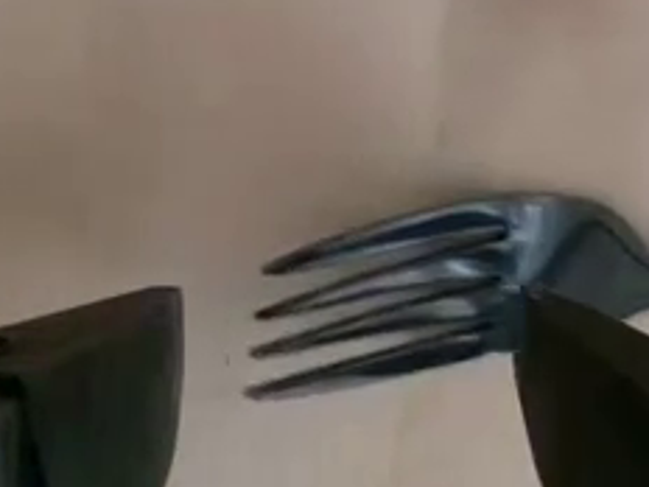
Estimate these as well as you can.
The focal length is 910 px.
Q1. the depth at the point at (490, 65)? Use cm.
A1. about 13.9 cm

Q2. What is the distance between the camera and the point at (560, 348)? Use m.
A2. about 0.094 m

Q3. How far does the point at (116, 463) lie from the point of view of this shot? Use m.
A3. about 0.093 m

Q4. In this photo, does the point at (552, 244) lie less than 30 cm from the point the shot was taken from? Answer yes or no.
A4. yes

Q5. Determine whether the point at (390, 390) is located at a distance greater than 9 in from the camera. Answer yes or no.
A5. no

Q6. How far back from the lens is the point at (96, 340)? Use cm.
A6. about 8.5 cm

